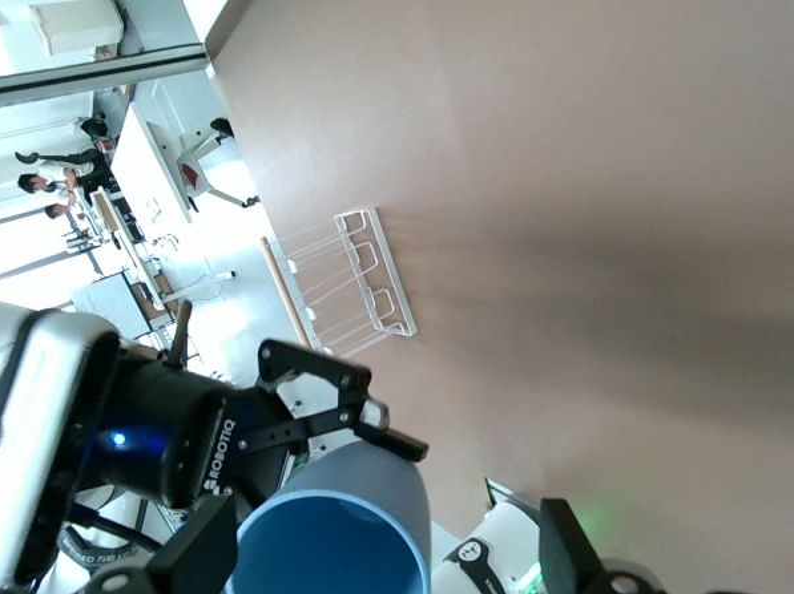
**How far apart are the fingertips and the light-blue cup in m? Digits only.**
0.123

